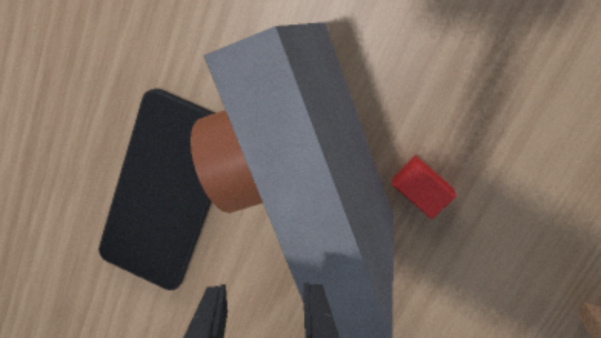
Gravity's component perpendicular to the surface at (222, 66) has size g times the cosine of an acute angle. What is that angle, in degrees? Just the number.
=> 0
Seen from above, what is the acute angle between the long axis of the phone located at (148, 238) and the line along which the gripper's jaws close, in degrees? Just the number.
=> 68
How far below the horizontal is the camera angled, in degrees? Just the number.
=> 70
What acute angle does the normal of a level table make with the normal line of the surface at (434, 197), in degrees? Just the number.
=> 0
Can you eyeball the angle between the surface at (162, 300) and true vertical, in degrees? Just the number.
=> 90
